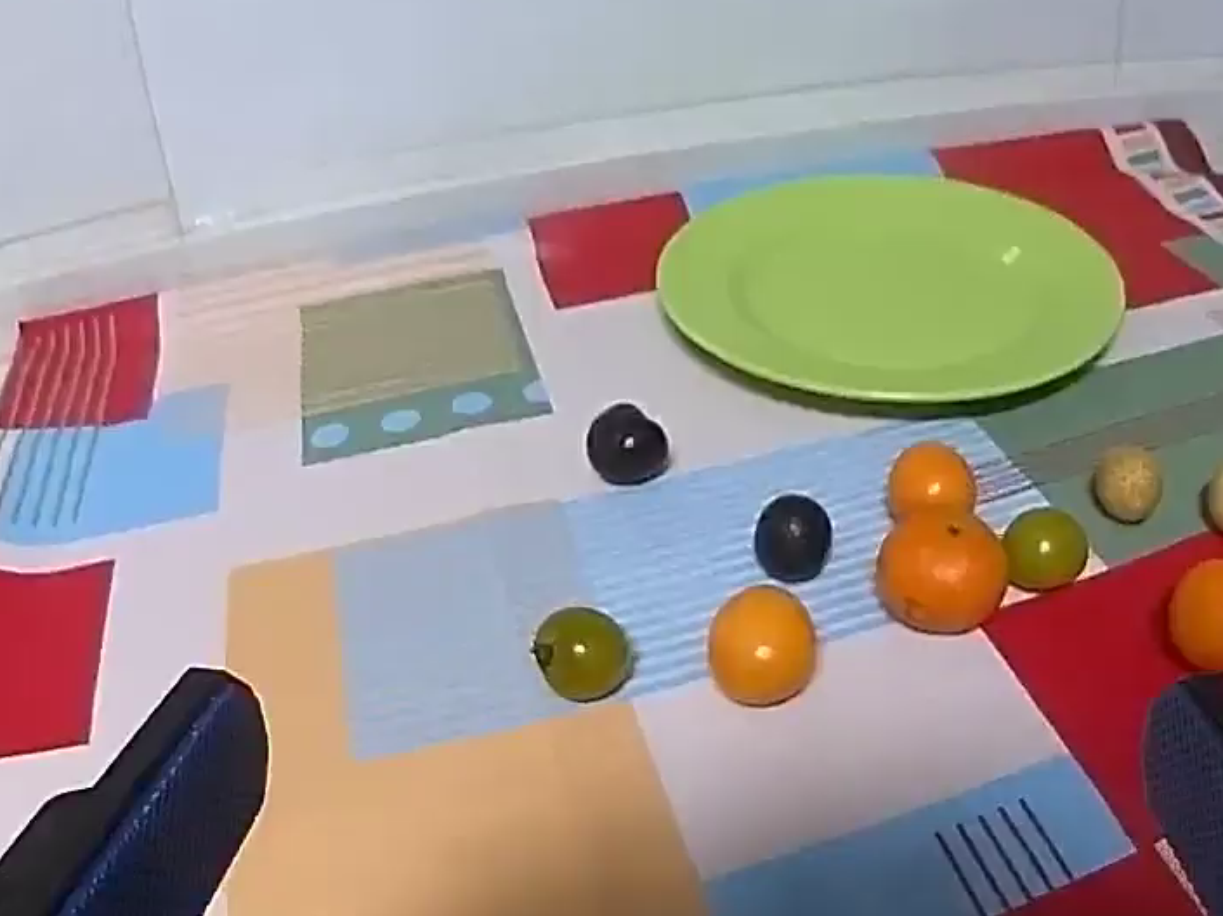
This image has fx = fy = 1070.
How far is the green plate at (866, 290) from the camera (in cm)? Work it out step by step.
Actual size ≈ 21.6 cm
Edge pixels: (658, 290), (1123, 290)
Apparent size = 1123 - 658 = 465 px
Distance from the camera = focal length * actual size / apparent size = 1070 * 21.6 / 465 = 49.7 cm
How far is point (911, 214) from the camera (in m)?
0.557
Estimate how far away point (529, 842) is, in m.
0.265
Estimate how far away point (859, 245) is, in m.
0.543
